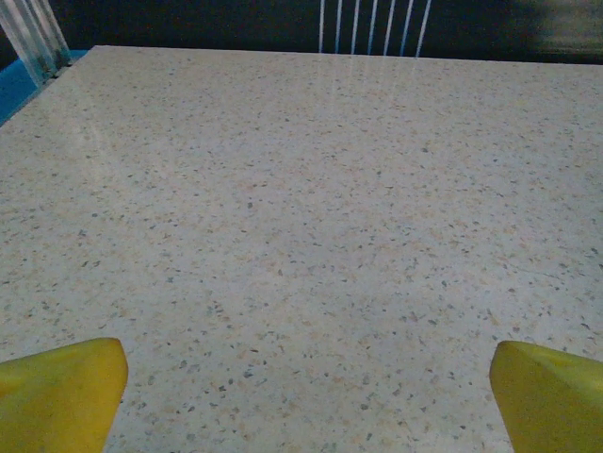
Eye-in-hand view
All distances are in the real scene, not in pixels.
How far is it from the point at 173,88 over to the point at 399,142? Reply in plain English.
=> The point at 173,88 and the point at 399,142 are 21.8 centimetres apart.
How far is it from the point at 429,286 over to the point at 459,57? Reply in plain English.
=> The point at 429,286 and the point at 459,57 are 33.6 centimetres apart.
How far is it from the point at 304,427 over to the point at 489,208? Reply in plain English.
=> The point at 304,427 and the point at 489,208 are 17.8 centimetres apart.
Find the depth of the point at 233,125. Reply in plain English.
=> The point at 233,125 has a depth from the camera of 30.4 centimetres.
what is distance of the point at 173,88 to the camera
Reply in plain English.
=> The photo places the point at 173,88 at a depth of 34.9 centimetres.
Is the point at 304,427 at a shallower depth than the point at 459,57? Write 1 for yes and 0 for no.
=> 1
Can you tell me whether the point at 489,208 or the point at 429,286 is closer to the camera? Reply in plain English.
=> Of the point at 489,208 and the point at 429,286, nearest the camera position is the point at 429,286.
